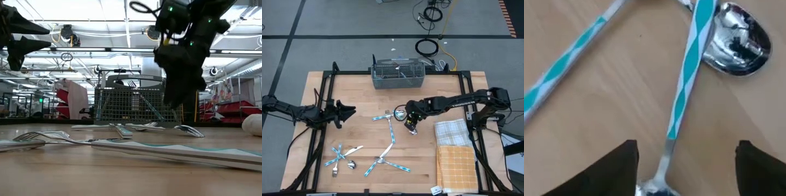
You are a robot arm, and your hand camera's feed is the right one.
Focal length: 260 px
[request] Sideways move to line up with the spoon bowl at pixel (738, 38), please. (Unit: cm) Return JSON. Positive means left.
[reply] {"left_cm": -3.9}
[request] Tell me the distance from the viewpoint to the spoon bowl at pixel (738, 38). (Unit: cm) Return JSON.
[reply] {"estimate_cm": 16.9}
